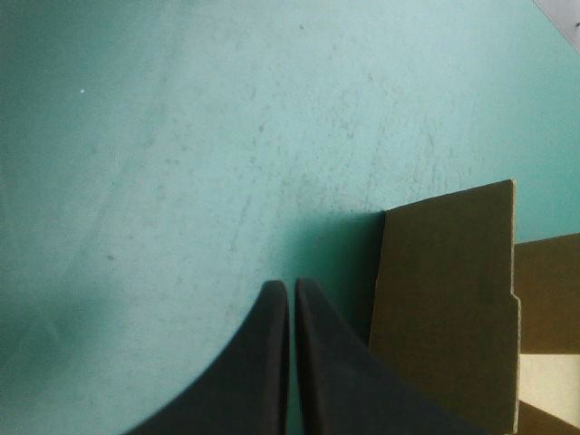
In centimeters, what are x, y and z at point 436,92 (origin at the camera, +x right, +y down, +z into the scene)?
(12.6, -8.6, 37.8)

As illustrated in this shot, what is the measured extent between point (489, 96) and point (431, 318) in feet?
0.867

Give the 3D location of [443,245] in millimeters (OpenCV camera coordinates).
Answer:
(90, 28, 257)

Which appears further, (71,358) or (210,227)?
(210,227)

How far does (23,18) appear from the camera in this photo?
0.679ft

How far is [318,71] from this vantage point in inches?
12.05

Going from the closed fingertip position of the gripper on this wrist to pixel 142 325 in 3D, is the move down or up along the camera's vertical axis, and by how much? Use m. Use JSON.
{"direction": "down", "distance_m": 0.031}

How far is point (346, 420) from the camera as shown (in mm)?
60

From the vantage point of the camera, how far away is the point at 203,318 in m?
0.231

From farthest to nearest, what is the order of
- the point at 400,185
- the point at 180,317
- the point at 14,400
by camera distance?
the point at 400,185, the point at 180,317, the point at 14,400

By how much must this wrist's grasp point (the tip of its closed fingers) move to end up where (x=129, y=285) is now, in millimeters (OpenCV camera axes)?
(-76, 12, 94)

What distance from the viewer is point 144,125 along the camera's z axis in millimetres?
231

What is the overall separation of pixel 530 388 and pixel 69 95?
0.413 metres

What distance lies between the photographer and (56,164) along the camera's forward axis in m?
0.205

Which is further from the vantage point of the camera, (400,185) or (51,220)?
(400,185)

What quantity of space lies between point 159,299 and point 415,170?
8.52 inches

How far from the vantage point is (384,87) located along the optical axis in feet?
1.122

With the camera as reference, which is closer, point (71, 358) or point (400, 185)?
point (71, 358)

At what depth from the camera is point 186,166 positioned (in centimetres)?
24.0

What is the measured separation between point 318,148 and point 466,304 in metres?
0.129

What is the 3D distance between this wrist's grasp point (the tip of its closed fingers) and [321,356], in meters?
0.040

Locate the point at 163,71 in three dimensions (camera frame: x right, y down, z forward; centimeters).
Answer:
(-6.6, -6.7, 24.2)

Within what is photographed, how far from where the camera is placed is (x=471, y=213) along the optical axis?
24.7 centimetres

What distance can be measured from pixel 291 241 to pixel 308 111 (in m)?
0.087

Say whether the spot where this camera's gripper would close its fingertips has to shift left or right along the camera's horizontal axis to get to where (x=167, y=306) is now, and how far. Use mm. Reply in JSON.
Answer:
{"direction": "left", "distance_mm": 60}

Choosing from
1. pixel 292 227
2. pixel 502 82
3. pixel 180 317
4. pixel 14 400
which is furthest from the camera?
pixel 502 82

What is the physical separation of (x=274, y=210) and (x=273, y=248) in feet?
0.074
